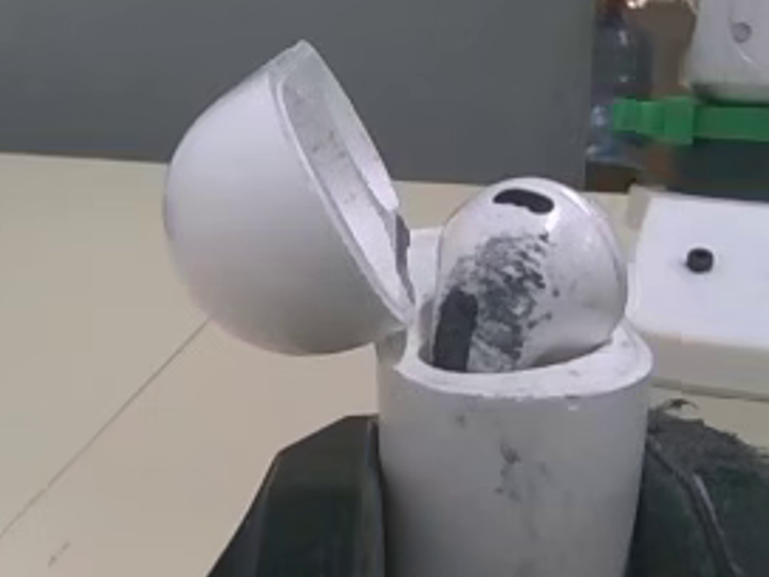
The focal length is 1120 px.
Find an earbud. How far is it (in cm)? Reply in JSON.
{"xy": [532, 284], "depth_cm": 7.8}
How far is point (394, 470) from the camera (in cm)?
8.2
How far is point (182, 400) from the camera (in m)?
0.409
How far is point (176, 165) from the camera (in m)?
0.081
